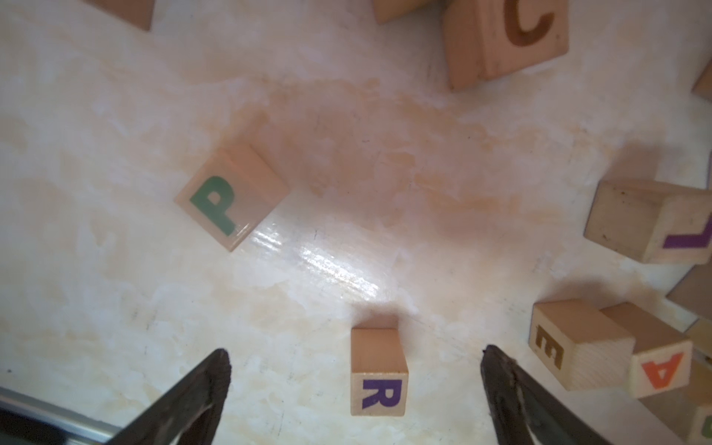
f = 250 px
Input: what is distance of pixel <425, 422> to the camera
I need it in centimeters.
Output: 17.5cm
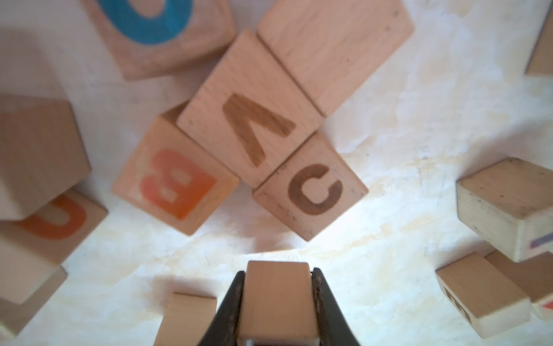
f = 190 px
Input: what is distance of pixel <81, 165> to the camera
I need it in centimeters.
Output: 8.0cm
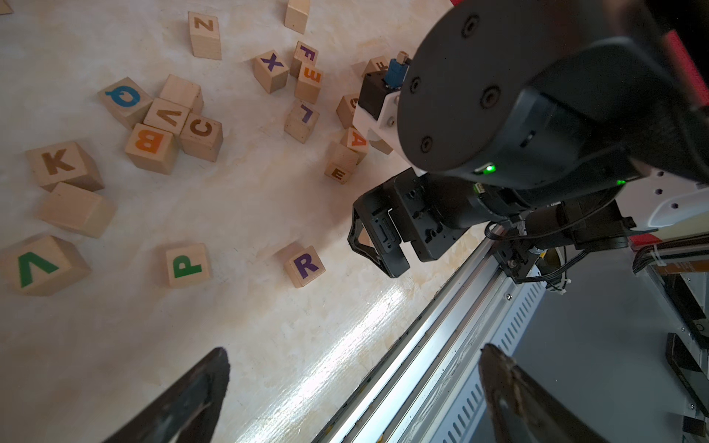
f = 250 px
Input: what is distance of pixel <228, 29> to the camera
I need it in centimeters.
Output: 32.2cm
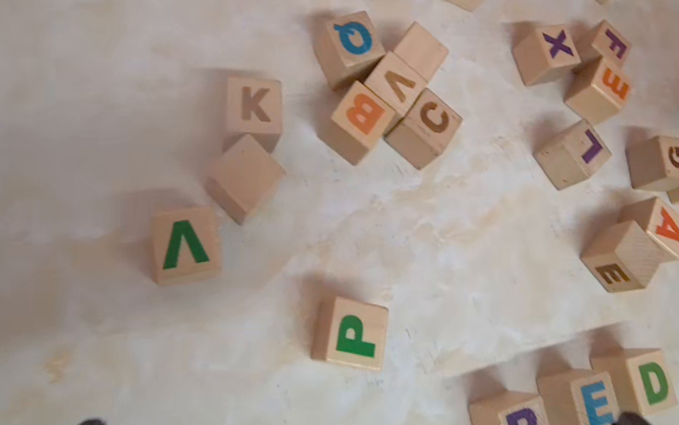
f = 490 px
Input: what is distance of pixel <556, 236> to the camera
I need it in centimeters.
Output: 32.9cm
